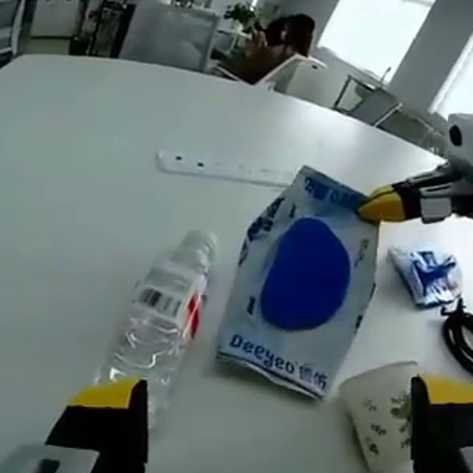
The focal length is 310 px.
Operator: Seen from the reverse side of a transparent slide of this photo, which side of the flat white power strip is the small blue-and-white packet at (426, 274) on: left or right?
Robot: Left.
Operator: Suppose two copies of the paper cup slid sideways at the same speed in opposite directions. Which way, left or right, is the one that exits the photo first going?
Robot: Right.
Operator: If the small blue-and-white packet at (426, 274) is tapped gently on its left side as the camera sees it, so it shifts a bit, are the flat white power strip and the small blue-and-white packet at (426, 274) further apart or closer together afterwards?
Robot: Further apart.
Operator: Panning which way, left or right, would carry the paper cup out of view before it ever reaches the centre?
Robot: Left.
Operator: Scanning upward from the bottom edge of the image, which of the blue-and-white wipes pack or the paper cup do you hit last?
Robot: The blue-and-white wipes pack.
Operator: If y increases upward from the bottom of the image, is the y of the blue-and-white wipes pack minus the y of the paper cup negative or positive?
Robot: Positive.
